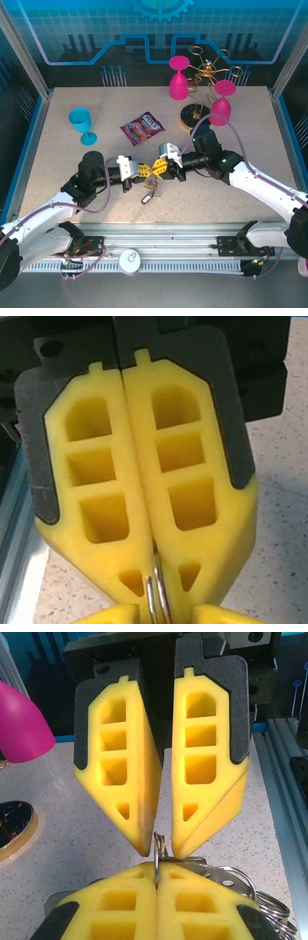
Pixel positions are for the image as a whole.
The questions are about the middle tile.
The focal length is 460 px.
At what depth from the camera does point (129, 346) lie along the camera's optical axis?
11.4 centimetres

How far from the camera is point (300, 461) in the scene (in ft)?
1.413

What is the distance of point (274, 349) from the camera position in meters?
0.144

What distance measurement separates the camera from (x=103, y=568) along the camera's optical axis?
0.103 metres

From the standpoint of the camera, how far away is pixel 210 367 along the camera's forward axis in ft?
0.366

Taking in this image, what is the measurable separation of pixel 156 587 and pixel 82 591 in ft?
0.854

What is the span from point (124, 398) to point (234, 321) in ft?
0.154

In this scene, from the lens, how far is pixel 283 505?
397 millimetres

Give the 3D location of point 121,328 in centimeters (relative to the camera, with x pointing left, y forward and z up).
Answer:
(0.8, 11.5, 3.6)

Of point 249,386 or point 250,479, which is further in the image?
point 249,386

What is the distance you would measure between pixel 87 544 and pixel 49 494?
1.5 cm

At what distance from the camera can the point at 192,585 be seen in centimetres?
10.1

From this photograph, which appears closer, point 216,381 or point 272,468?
point 216,381

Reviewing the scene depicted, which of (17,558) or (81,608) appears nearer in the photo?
(81,608)

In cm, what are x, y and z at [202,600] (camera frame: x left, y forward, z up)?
(-1.0, 10.0, -2.8)

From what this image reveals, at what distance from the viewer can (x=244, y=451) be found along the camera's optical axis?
10.6 cm

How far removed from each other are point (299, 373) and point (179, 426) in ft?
1.484

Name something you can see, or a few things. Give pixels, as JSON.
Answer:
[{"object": "keyring", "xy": [157, 599]}]
